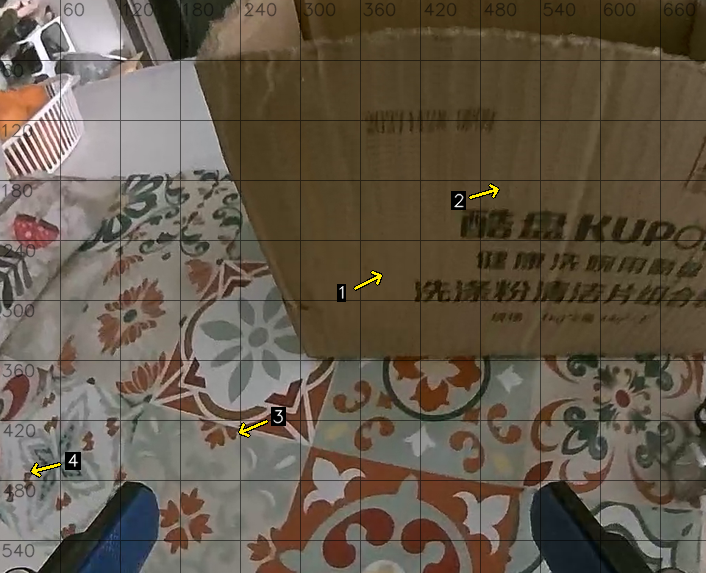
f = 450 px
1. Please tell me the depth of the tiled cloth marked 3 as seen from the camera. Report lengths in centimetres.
19.7 cm
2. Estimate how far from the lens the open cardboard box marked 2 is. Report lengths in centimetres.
12.4 cm
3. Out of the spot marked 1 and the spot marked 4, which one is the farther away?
the spot marked 4
